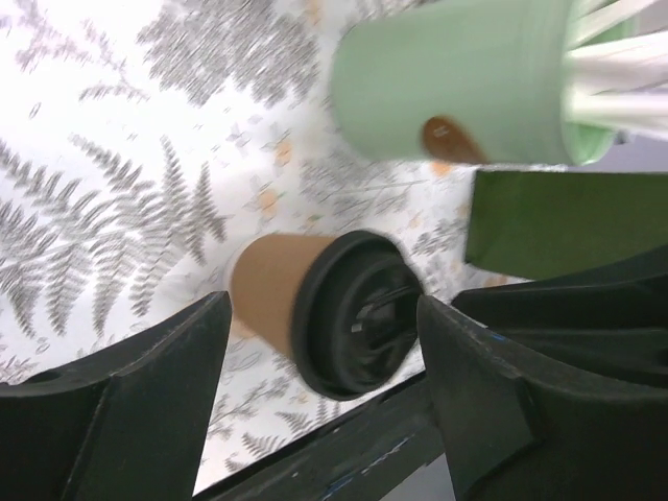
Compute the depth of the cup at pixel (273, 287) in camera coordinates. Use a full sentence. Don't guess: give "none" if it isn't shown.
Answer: The distance between the lens and the cup at pixel (273, 287) is 20.8 cm.
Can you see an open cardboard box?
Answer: no
